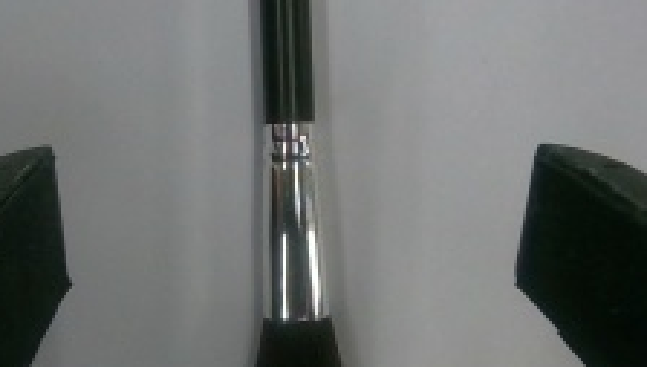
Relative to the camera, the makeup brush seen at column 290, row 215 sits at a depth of 154 mm.
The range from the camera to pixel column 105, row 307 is 150 mm.
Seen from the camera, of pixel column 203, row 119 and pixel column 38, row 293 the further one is pixel column 203, row 119.
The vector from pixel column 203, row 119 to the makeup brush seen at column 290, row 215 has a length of 31 mm.
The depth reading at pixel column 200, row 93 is 151 mm.
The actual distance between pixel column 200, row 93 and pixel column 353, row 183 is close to 43 mm.
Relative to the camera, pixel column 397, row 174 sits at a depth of 159 mm.
